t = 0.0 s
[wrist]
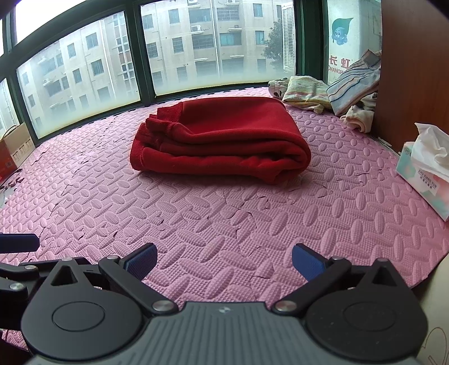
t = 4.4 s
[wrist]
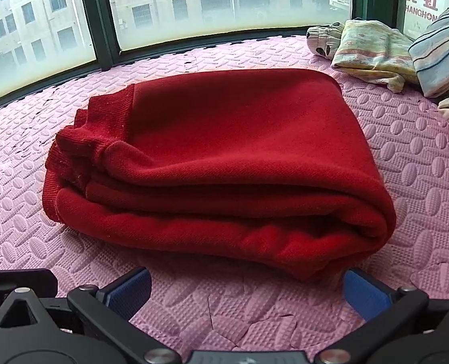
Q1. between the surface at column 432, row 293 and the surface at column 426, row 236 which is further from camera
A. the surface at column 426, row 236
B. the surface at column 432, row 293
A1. A

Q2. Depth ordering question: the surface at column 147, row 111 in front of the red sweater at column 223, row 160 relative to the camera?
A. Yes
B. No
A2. B

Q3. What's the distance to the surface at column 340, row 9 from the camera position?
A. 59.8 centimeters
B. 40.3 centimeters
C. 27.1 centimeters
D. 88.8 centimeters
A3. A

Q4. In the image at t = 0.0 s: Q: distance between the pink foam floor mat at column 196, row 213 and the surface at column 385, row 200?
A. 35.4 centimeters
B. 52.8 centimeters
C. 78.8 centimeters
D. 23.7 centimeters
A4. D

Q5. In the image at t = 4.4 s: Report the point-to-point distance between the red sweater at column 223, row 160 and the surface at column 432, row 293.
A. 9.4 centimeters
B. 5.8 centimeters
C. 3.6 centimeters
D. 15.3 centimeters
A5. D

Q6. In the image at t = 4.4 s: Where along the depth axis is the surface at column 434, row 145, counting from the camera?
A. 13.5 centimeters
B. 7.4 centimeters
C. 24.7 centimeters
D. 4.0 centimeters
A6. C

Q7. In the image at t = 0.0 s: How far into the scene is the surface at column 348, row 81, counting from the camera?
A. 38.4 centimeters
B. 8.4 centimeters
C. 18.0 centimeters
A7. A

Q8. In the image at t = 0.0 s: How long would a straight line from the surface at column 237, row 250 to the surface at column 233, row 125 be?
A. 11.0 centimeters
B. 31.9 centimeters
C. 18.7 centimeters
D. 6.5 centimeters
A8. C

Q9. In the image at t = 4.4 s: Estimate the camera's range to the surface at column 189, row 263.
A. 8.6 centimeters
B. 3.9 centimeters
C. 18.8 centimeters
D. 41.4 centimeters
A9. C

